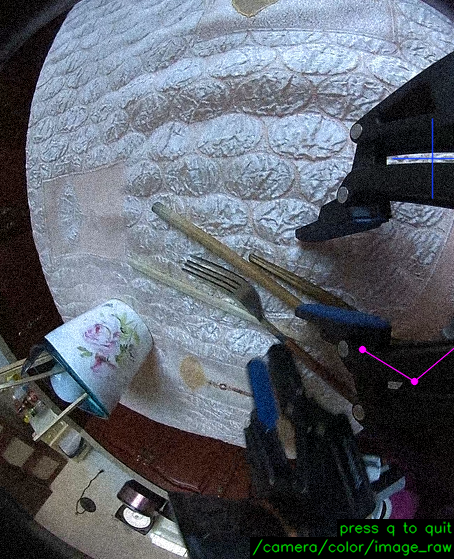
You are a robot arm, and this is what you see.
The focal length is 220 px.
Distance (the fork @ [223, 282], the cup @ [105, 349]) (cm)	14.7
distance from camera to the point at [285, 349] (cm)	15.0
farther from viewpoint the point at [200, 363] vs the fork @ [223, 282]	point at [200, 363]
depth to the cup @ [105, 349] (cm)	17.7
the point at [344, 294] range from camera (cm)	13.1
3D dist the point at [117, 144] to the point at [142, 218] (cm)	7.5
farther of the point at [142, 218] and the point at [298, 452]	point at [142, 218]
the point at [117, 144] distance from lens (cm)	13.6
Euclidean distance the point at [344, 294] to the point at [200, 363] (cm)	17.3
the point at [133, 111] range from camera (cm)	11.7
